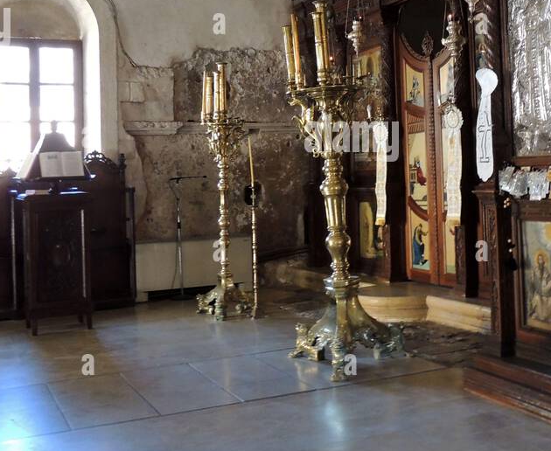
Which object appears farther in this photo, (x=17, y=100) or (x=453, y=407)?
(x=17, y=100)

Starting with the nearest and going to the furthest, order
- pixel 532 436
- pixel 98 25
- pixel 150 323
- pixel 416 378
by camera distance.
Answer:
pixel 532 436, pixel 416 378, pixel 150 323, pixel 98 25

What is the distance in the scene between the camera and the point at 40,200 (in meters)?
7.35

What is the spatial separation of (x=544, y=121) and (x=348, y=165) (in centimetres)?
483

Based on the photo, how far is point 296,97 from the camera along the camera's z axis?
546 cm

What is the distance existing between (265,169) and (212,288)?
1.71m

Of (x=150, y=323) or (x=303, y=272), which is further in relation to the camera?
(x=303, y=272)

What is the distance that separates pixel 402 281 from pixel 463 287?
1.30 m

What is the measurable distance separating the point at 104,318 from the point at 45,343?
1293 millimetres

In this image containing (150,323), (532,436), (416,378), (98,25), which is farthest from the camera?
(98,25)

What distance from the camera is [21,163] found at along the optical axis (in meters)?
8.98

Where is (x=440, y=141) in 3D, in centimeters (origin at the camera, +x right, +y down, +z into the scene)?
(162, -83, 769)

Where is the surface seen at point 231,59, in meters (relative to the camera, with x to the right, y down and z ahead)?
(-0.54, -2.06, 9.88)

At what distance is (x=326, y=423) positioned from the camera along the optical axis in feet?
13.8

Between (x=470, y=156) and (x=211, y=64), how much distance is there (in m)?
3.97

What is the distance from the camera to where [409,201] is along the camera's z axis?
8262 mm

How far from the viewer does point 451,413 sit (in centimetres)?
426

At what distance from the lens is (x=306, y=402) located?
464 centimetres

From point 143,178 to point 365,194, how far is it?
2598 millimetres

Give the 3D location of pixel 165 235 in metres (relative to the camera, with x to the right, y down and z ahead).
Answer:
(-1.27, 0.11, 9.52)

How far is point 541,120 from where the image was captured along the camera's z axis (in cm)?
435

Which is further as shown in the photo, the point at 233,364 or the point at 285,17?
the point at 285,17

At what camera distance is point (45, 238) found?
7.44 meters
